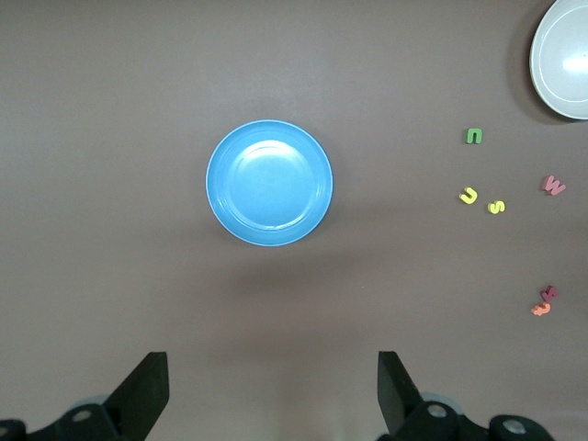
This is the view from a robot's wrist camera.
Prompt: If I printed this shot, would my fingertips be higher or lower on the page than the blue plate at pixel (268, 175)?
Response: lower

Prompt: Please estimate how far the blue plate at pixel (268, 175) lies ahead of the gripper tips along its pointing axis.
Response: 41.7 cm

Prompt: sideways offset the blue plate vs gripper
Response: left 3.6 cm

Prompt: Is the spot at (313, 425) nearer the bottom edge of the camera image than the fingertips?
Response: yes

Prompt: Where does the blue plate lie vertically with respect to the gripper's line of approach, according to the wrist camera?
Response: up 10.5 cm

